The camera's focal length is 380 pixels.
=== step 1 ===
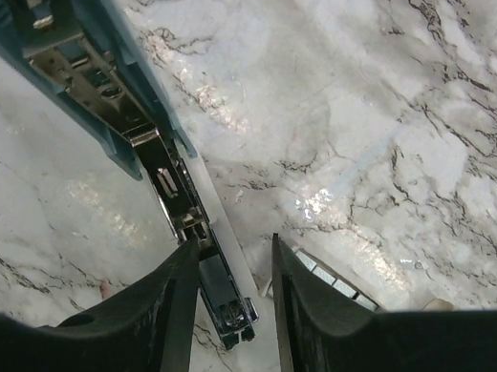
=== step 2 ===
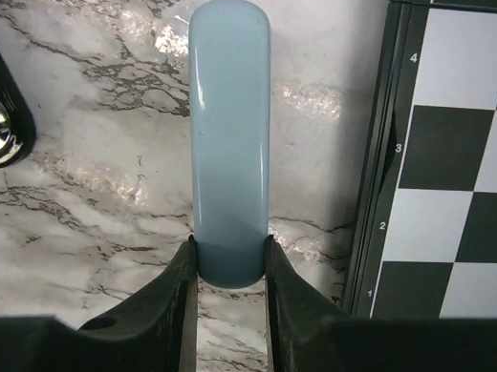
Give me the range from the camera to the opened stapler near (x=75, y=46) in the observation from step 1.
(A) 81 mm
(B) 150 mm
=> A
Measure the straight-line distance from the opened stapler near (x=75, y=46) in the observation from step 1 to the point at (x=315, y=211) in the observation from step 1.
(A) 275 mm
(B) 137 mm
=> B
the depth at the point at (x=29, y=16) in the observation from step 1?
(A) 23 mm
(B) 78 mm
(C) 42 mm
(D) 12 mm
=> B
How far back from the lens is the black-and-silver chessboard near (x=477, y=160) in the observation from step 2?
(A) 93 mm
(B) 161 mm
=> B
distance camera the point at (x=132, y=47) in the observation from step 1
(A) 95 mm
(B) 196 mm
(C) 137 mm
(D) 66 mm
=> A
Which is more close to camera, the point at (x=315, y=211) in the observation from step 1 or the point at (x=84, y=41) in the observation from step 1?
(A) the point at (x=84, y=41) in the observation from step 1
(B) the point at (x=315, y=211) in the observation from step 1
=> A
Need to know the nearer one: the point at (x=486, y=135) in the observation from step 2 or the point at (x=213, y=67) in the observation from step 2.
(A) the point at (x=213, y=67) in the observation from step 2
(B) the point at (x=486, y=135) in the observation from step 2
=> A
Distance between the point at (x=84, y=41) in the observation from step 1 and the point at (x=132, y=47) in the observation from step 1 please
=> 16 mm
